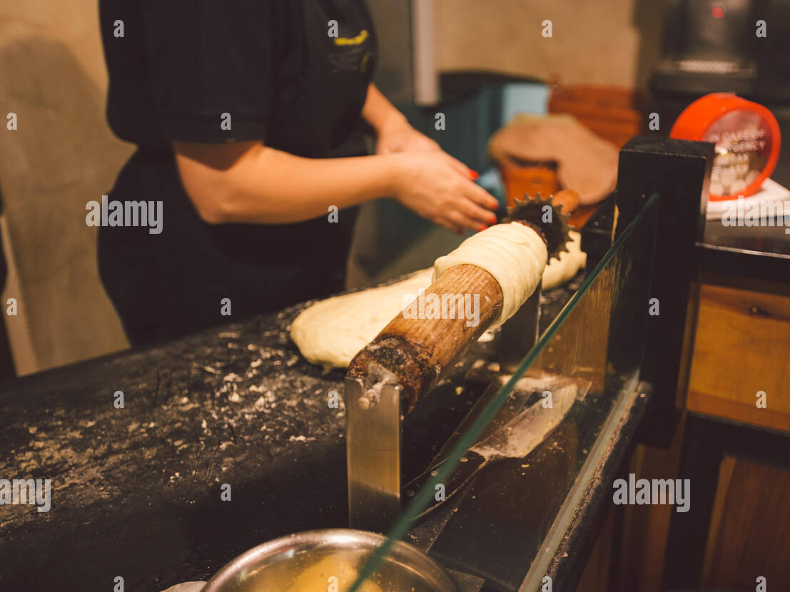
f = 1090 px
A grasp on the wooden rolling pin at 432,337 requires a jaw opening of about 0.2 ft.
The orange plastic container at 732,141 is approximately 0.5 ft in width.
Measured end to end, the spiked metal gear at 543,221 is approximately 0.3 ft.
